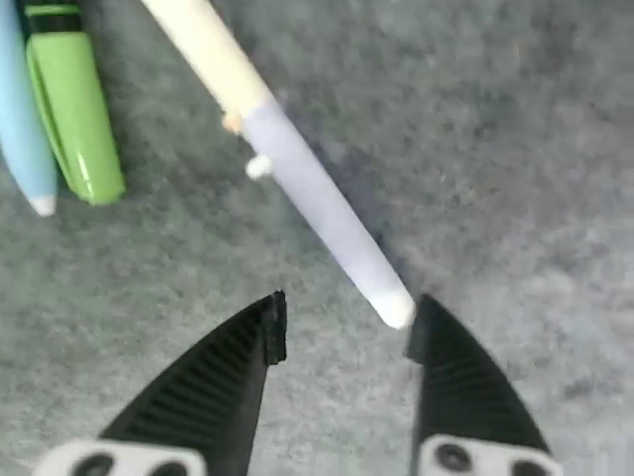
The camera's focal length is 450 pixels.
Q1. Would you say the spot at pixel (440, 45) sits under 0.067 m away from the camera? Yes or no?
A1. No

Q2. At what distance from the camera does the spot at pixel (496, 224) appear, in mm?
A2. About 139 mm

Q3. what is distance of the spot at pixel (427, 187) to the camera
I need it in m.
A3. About 0.132 m

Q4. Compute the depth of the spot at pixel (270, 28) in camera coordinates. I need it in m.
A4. About 0.113 m

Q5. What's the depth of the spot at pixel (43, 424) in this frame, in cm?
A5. About 16.0 cm

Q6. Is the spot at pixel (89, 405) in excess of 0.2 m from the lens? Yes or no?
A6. No

